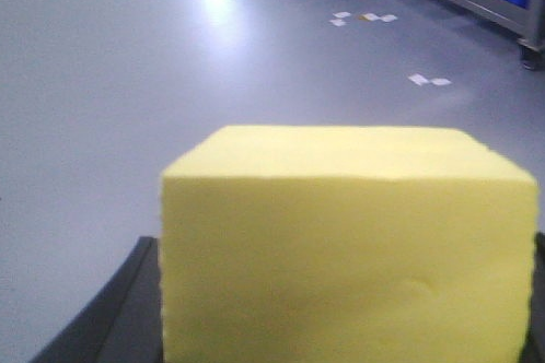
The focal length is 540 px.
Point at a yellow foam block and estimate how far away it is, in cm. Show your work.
Location: (347, 265)
Endpoints: (161, 265), (531, 265)
Apparent size = 531 - 161 = 370 px
Actual size ≈ 5.7 cm
Distance = focal length · actual size / apparent size = 540 · 5.7 / 370 = 8.3 cm
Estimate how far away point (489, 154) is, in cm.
9.7
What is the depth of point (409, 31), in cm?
231.6
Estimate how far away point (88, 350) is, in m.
0.080
